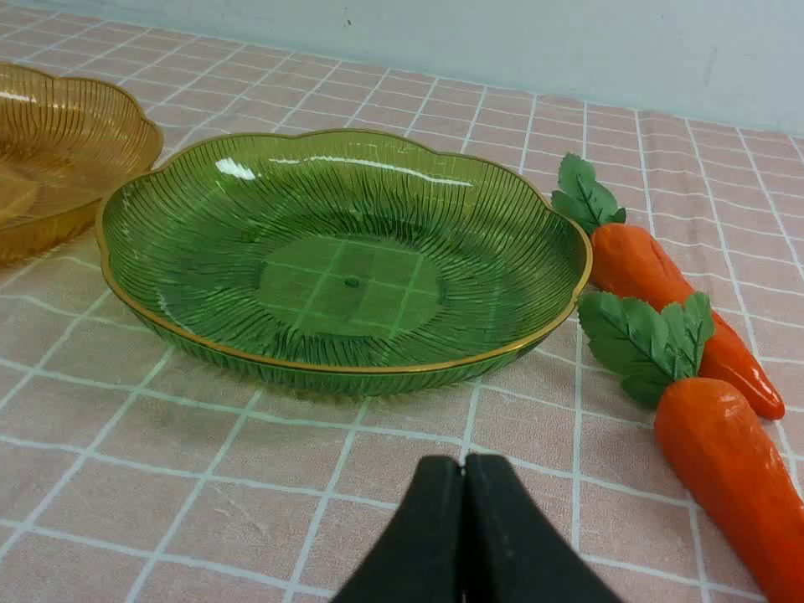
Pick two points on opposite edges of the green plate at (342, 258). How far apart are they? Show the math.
Actual span ≈ 23.4 cm
Opposite edges: (103, 272), (590, 253)
Span in the image = √((590 - 103)² + (272 - 253)²) = 487 px
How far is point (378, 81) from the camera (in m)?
0.700
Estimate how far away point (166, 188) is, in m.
0.419
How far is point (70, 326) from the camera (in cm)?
36.1
